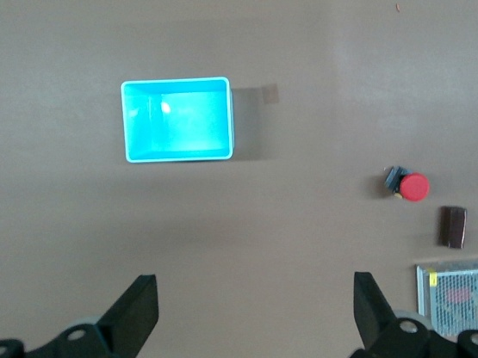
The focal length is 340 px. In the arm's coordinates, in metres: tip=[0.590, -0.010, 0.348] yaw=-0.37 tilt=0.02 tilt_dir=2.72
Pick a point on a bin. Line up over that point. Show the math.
Bin: pixel (178, 120)
Going straight down, the gripper lands at: (276, 175)
Gap right in the image ~ -0.149 m
Gap up in the image ~ 0.088 m
Image right, in the arm's axes = (cos(yaw), sin(yaw)) = (cos(-0.37), sin(-0.37)) = (0.932, -0.362)
Image up, in the arm's axes = (-sin(yaw), cos(yaw)) = (0.362, 0.932)
Move = gap right * image right + gap up * image up = -0.149 * (0.932, -0.362) + 0.088 * (0.362, 0.932) = (-0.107, 0.136) m
New position = tip + move = (0.590, -0.010) + (-0.107, 0.136) = (0.483, 0.126) m
Distance to move = sqrt((-0.107)**2 + 0.136**2) = 0.173 m
Lined up to begin with (within 0.02 m)? 0.173 >= 0.02, so no
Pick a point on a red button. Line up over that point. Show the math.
Red button: pixel (413, 187)
Going straight down, the gripper lands at: (276, 175)
Gap right in the image ~ 0.184 m
Gap up in the image ~ -0.008 m
Image right, in the arm's axes = (cos(yaw), sin(yaw)) = (cos(-0.37), sin(-0.37)) = (0.932, -0.362)
Image up, in the arm's axes = (-sin(yaw), cos(yaw)) = (0.362, 0.932)
Move = gap right * image right + gap up * image up = 0.184 * (0.932, -0.362) + (-0.008) * (0.362, 0.932) = (0.169, -0.074) m
New position = tip + move = (0.590, -0.010) + (0.169, -0.074) = (0.759, -0.084) m
Distance to move = sqrt(0.169**2 + (-0.074)**2) = 0.184 m
Lined up to begin with (within 0.02 m)? 0.184 >= 0.02, so no
